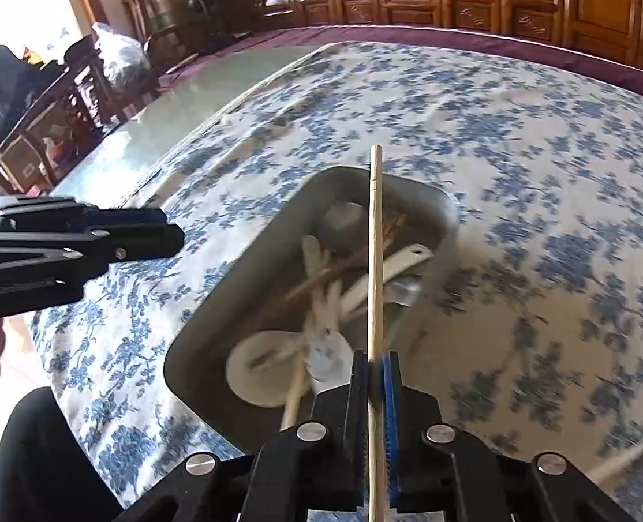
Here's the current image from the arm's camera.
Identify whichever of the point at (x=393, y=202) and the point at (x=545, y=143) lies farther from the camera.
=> The point at (x=545, y=143) lies farther out.
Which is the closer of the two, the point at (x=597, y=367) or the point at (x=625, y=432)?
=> The point at (x=625, y=432) is closer to the camera.
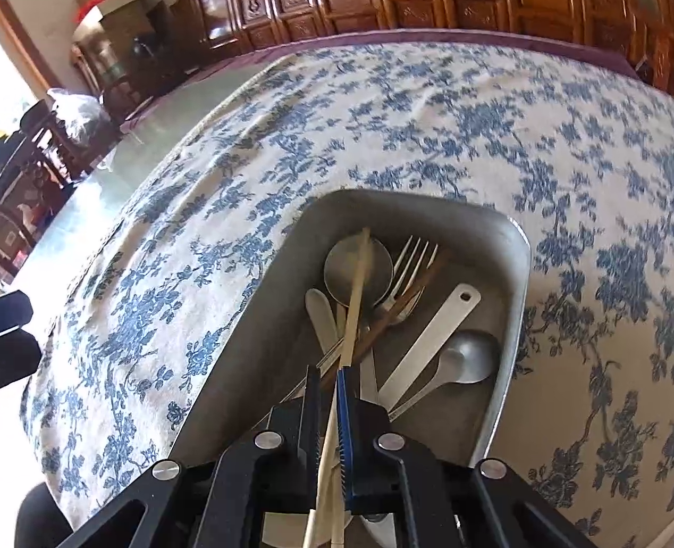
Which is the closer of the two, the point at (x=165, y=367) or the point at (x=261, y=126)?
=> The point at (x=165, y=367) is closer to the camera.
